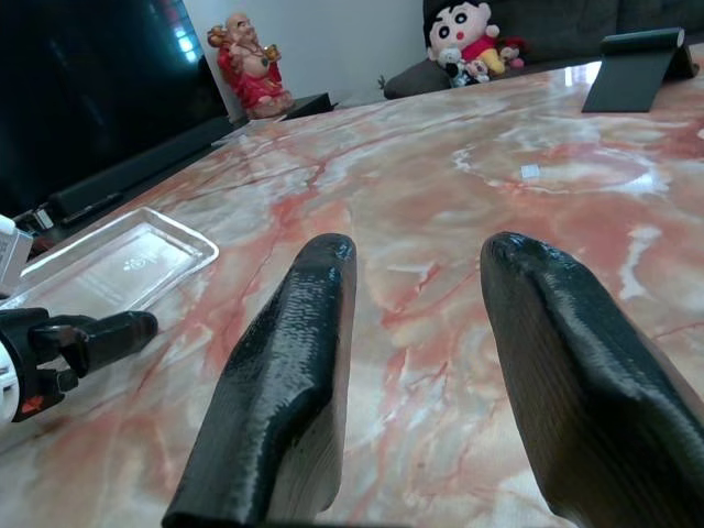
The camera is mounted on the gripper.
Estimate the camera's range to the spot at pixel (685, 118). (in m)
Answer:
0.405m.
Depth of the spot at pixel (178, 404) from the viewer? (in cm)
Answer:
26.2cm.
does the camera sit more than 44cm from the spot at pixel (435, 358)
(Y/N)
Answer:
N.
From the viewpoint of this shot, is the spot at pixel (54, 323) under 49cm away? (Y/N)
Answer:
Y.
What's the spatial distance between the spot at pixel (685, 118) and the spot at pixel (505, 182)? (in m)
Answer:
0.179m.
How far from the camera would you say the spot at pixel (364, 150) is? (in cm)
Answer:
59.2cm.
